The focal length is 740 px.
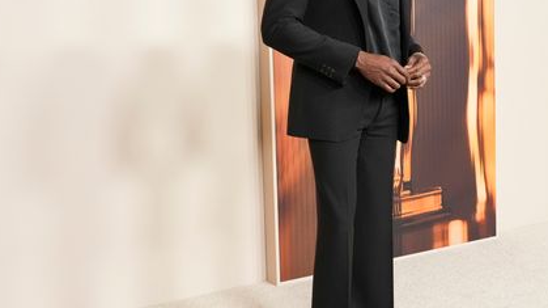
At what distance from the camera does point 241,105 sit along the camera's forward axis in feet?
10.8

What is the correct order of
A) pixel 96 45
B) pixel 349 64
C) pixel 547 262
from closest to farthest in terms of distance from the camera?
1. pixel 349 64
2. pixel 96 45
3. pixel 547 262

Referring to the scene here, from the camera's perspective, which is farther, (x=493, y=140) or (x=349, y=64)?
(x=493, y=140)

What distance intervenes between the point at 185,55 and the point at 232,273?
0.99 metres

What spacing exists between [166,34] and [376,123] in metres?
1.19

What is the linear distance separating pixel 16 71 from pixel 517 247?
2613 millimetres

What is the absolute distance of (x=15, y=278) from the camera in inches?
113

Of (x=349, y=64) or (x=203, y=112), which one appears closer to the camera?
(x=349, y=64)

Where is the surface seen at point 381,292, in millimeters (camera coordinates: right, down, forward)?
(339, 435, 2345)

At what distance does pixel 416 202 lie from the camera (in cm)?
376

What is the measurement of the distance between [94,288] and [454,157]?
195cm

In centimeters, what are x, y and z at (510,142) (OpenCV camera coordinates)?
(135, -7, 417)

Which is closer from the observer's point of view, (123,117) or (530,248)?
(123,117)

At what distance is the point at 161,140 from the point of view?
309cm

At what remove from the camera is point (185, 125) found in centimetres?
314

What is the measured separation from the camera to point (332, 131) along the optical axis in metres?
2.10

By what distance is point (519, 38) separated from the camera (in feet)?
13.6

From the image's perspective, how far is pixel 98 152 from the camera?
2.97 meters

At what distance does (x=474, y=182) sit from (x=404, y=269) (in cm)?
73

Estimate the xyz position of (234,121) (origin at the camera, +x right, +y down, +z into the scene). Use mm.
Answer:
(-173, -146, 3267)

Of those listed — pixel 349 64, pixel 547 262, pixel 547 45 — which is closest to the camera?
pixel 349 64

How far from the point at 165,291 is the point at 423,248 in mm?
1381

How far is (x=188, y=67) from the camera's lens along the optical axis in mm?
3125
